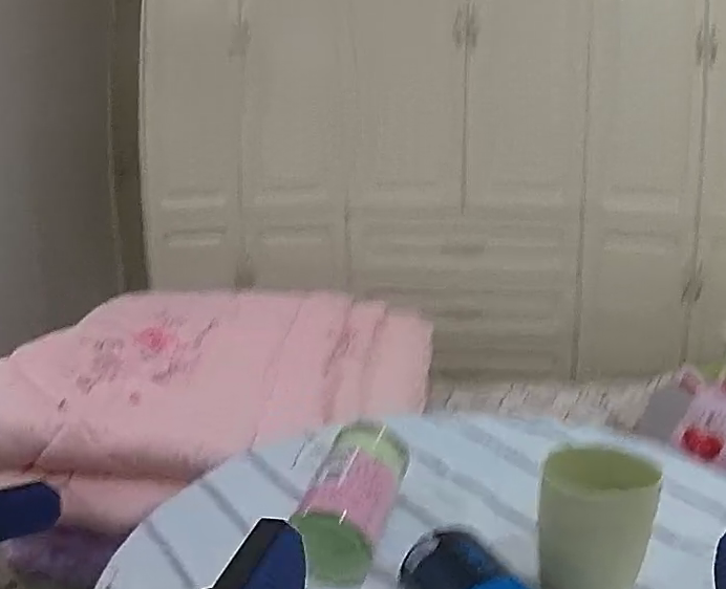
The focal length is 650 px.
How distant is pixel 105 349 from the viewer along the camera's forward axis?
1340 millimetres

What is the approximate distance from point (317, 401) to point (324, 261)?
1136 millimetres

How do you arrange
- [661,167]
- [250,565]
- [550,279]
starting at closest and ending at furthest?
[250,565] < [661,167] < [550,279]

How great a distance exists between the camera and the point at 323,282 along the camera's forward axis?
7.587 ft

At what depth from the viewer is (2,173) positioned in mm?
2823

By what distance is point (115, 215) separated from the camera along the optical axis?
378.2cm

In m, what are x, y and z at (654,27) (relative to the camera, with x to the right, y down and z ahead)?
(0.902, -0.908, 1.848)

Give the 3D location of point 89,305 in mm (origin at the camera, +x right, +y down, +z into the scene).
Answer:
(-1616, 28, 3572)

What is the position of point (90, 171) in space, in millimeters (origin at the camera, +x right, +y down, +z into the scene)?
(-1612, -733, 3514)

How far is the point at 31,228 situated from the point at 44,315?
45.9cm

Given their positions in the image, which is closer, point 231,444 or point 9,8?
point 231,444

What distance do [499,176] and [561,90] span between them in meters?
0.355

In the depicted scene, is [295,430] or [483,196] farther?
[483,196]

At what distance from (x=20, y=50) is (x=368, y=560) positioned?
3.308 meters

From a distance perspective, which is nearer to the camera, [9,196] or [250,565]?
[250,565]

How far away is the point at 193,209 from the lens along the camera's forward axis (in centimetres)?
235.7

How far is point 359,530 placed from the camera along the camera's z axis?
416mm

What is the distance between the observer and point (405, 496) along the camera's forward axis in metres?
0.537

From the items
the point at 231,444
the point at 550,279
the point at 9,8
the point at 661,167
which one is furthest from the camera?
the point at 9,8

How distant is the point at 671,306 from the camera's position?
2.050m

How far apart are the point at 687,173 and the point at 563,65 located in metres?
0.549

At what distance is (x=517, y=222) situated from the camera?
2112 millimetres

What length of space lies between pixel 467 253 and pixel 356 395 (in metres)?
1.005
